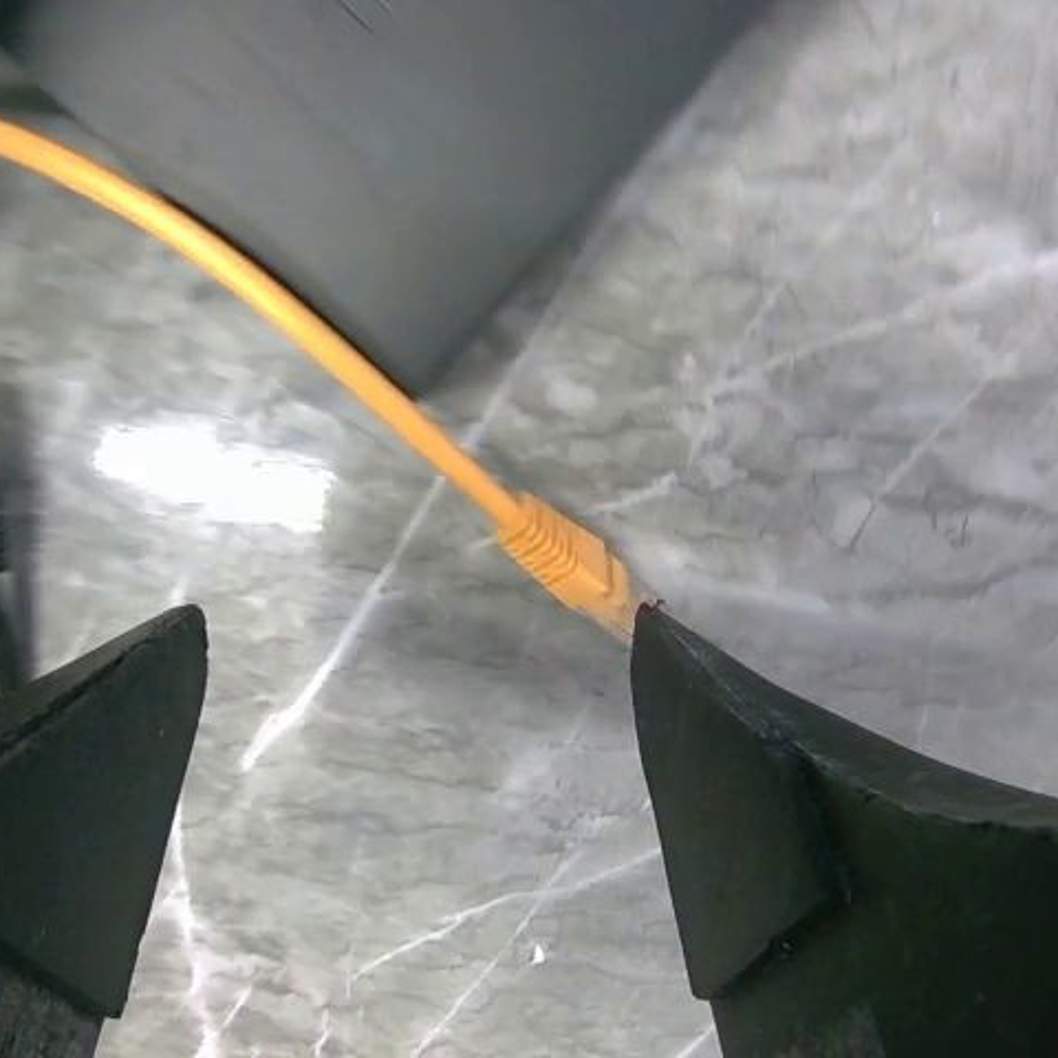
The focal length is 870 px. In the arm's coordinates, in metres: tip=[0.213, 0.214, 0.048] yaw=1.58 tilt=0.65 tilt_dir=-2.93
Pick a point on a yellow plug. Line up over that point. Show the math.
Yellow plug: at (552, 545)
Where the gripper would land: (449, 568)
Gap right in the picture ≈ 0.022 m
Gap up in the picture ≈ 0.011 m
Picture right, in the arm's axes = (cos(yaw), sin(yaw)) = (cos(1.58), sin(1.58)) = (-0.009, 1.000)
Picture up, in the arm's axes = (-sin(yaw), cos(yaw)) = (-1.000, -0.009)
Move = gap right × picture right + gap up × picture up = 0.022 × (-0.009, 1.000) + 0.011 × (-1.000, -0.009) = (-0.011, 0.022) m
Goal = tip + move = (0.213, 0.214) + (-0.011, 0.022) = (0.202, 0.236) m
Distance to move = √((-0.011)² + 0.022²) = 0.025 m
Lined up before moving (within 0.02 m)? 0.025 ≥ 0.02, so no
